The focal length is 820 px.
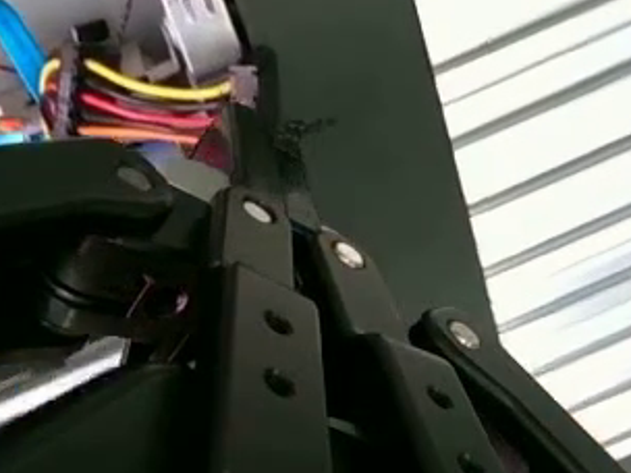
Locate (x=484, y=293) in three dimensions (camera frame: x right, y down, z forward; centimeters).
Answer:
(4.2, 1.4, 21.6)

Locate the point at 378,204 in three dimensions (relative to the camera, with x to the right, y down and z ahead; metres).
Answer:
(0.014, -0.008, 0.195)

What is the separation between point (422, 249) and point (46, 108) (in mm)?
98

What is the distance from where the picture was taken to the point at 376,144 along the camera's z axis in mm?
187

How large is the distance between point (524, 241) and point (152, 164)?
0.35 metres

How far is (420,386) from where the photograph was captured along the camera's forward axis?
97mm

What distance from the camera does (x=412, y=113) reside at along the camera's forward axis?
185 millimetres

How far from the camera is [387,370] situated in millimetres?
99

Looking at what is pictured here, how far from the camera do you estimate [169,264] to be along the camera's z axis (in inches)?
4.38

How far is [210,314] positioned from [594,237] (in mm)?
392

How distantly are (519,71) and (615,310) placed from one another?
0.16 m

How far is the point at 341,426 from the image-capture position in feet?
0.32

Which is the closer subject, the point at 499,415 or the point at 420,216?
the point at 499,415

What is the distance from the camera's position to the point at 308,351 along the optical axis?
0.302 feet

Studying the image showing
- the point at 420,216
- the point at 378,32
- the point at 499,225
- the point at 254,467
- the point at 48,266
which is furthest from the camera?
the point at 499,225

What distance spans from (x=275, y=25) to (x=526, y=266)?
0.31 metres

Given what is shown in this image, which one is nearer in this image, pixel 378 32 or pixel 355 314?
pixel 355 314

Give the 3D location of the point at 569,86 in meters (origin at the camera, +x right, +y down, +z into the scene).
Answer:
(0.118, -0.071, 0.404)

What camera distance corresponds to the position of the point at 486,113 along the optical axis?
0.40 m

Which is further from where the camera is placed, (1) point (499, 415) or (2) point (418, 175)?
(2) point (418, 175)

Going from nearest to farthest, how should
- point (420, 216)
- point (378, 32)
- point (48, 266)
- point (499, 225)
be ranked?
point (48, 266)
point (378, 32)
point (420, 216)
point (499, 225)

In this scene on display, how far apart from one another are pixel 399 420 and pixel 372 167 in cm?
10.4

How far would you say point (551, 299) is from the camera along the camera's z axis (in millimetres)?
463
